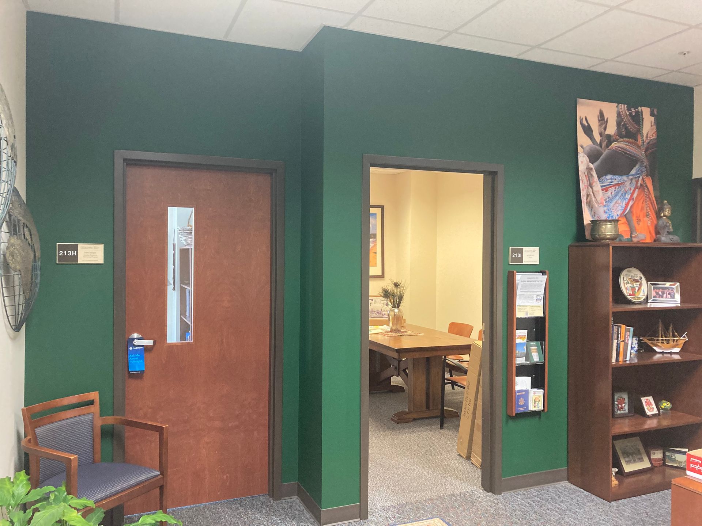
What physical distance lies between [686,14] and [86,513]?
11.9 ft

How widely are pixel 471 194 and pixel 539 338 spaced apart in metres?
2.91

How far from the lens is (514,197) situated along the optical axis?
10.9 ft

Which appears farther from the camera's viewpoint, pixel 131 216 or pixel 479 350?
pixel 479 350

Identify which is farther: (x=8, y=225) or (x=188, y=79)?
(x=188, y=79)

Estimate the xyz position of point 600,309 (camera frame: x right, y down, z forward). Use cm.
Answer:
(149, 28, 321)

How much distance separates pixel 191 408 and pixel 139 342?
49cm

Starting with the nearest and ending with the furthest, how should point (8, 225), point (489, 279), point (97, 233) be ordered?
point (8, 225)
point (97, 233)
point (489, 279)

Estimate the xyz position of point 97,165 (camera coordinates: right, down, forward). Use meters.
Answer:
(-1.31, -0.50, 2.77)

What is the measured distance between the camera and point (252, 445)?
3180mm

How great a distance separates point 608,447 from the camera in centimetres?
313

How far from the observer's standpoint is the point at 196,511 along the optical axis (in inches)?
117

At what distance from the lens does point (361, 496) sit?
293cm

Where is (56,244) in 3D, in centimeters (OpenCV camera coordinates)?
(-147, -9, 269)

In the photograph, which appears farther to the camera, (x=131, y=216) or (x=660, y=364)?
(x=660, y=364)

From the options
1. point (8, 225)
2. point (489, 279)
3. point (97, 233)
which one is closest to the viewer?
point (8, 225)

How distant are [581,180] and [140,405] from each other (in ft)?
9.87

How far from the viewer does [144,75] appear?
9.36ft

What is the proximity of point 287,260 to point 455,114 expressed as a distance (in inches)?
51.8

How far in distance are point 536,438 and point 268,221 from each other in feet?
7.05

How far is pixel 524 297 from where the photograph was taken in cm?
329

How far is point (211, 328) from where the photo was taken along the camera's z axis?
309 cm

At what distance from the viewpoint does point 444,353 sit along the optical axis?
14.9ft
